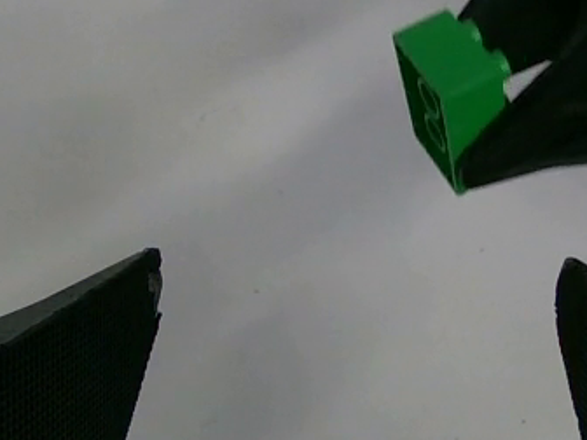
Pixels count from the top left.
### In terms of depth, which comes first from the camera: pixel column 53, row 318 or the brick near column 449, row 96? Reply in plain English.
Comparing pixel column 53, row 318 and the brick near column 449, row 96, the smaller distance from the camera belongs to pixel column 53, row 318.

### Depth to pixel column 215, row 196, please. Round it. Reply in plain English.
The depth of pixel column 215, row 196 is 0.41 m.

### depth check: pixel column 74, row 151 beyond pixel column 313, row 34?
nope

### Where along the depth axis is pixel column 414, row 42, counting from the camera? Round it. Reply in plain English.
From the lens, pixel column 414, row 42 is about 0.19 m away.

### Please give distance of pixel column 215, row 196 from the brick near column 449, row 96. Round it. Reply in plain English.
The Euclidean distance from pixel column 215, row 196 to the brick near column 449, row 96 measures 0.25 m.

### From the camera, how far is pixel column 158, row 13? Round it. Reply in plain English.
The depth of pixel column 158, row 13 is 0.42 m.

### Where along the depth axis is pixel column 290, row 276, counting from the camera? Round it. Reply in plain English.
Along the camera's viewing axis, pixel column 290, row 276 is 0.43 m out.

